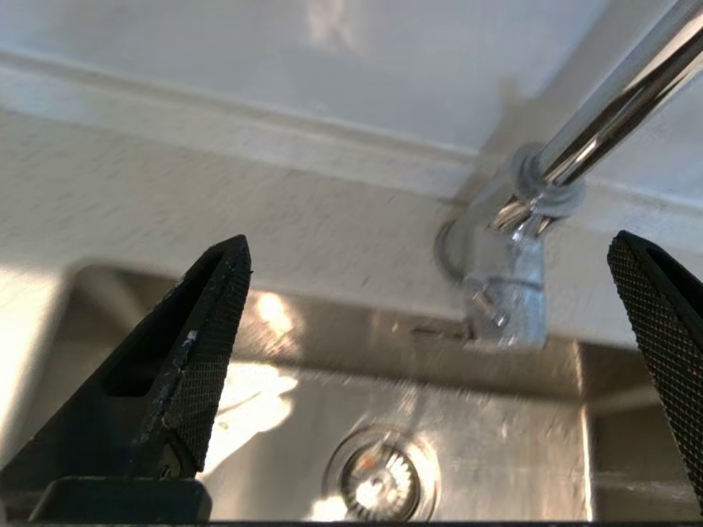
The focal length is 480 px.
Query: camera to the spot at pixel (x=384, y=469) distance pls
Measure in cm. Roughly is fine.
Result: 51 cm
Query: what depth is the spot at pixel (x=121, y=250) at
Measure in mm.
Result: 337 mm
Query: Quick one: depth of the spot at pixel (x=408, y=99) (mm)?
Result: 298 mm
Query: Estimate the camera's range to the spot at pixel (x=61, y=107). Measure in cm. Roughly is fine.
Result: 34 cm
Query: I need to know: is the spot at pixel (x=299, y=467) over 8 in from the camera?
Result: yes
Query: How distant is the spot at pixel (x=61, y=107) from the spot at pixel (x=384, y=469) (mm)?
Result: 438 mm
